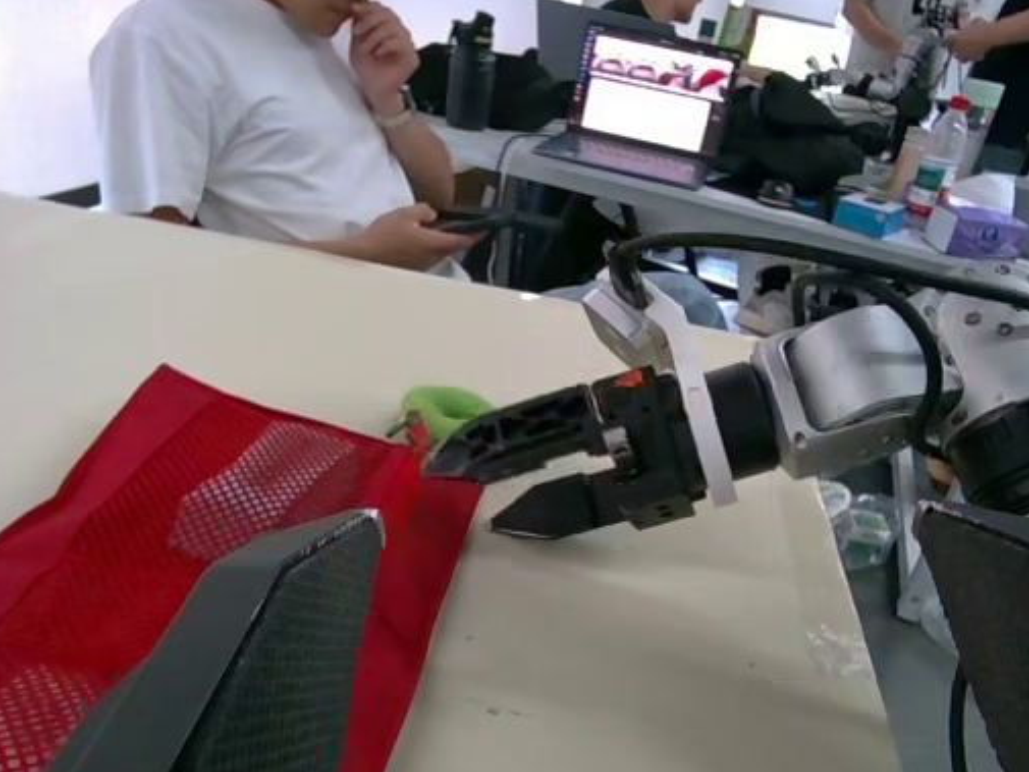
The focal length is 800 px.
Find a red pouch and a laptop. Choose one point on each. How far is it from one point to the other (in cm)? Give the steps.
Red pouch: pixel (62, 603), depth ≈ 28.3 cm
Laptop: pixel (651, 94), depth ≈ 154.2 cm
Gap in the image plane ≈ 81.5 cm
Depth gap = 154.2 − 28.3 = 125.9 cm
Straight-line distance = √(gap in the image plane² + depth gap²) = √(81.5² + 125.9²) = 150.0 cm
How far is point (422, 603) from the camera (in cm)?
32.7
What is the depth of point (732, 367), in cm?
33.2
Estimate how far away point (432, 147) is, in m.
1.23
